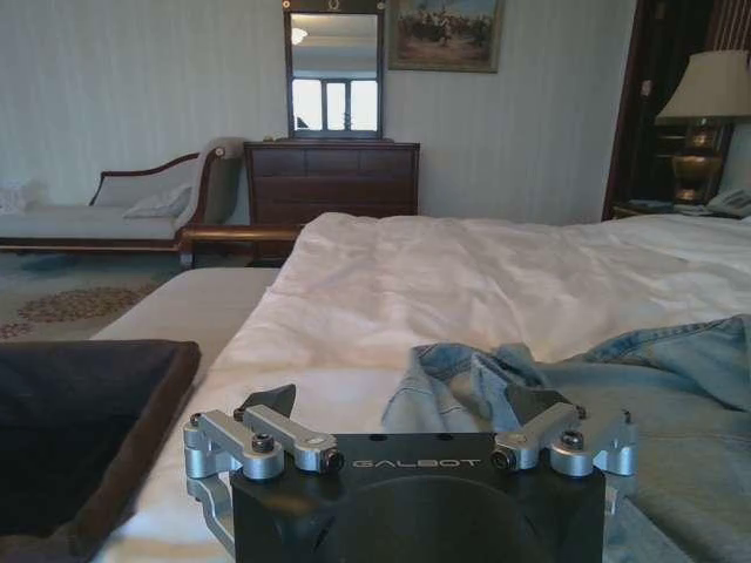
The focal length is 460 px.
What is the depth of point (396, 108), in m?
3.504
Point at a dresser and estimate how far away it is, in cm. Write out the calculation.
Pixel: (300, 181)
Endpoints: (249, 184), (417, 173)
Apparent size = sqrt((417 - 249)^2 + (184 - 173)^2) = 168 px
Real size: about 114.6 cm
Distance from the camera = focal length * real size / apparent size = 460 * 114.6 / 168 = 313.8 cm
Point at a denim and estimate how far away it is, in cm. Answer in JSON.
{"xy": [682, 378], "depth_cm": 57.5}
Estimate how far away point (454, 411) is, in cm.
43.9
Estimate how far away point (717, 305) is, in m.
0.851
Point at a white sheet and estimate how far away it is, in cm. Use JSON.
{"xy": [366, 290], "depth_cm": 89.3}
